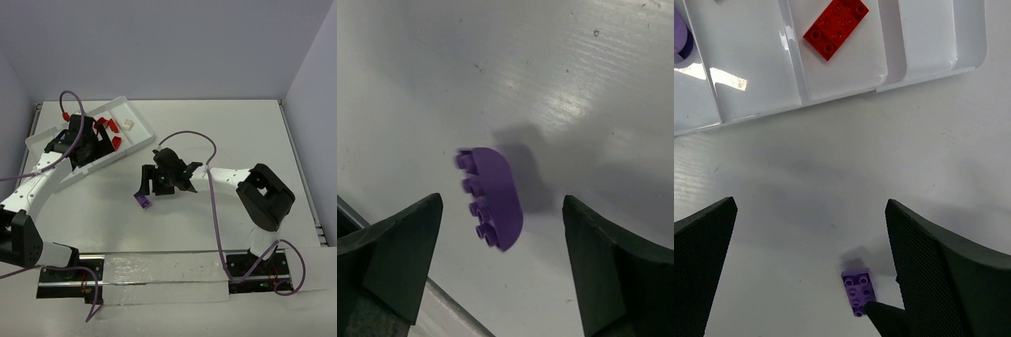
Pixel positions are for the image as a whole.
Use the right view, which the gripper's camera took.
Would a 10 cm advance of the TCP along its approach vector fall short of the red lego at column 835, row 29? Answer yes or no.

yes

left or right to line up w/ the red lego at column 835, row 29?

right

